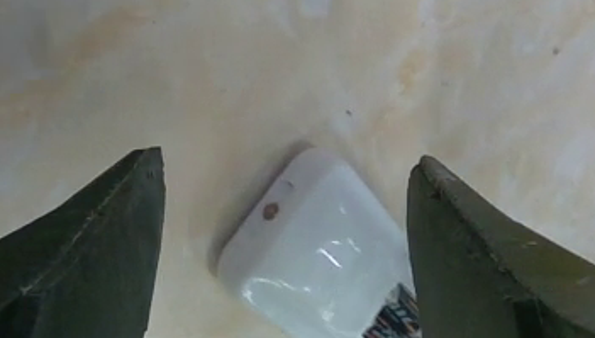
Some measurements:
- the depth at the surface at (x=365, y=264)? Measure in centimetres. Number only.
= 22.7
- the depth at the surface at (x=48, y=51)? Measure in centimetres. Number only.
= 14.8
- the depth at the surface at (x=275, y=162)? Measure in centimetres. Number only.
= 21.1
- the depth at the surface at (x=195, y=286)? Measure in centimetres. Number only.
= 21.0
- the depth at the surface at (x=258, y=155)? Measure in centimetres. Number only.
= 20.4
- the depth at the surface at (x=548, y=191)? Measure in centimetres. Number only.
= 35.3
